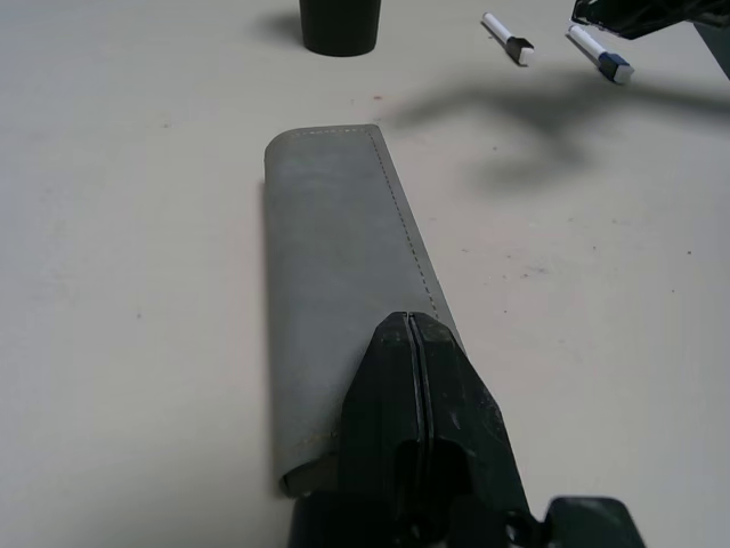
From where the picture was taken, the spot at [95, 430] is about 5.3 in away.
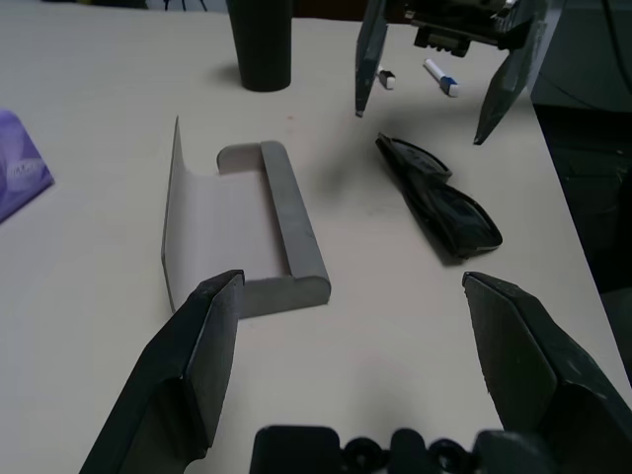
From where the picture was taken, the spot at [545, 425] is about 2.9 in away.
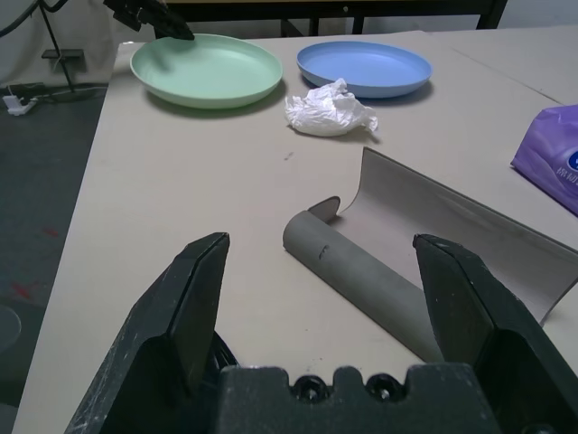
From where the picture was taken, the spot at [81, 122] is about 78.3 in away.
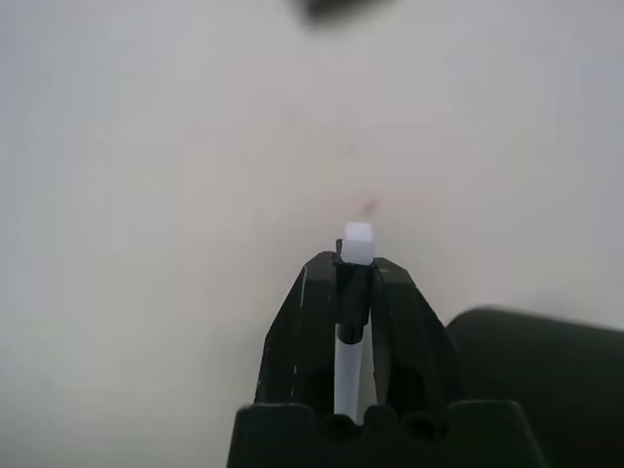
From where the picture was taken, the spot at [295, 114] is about 7.4 in away.
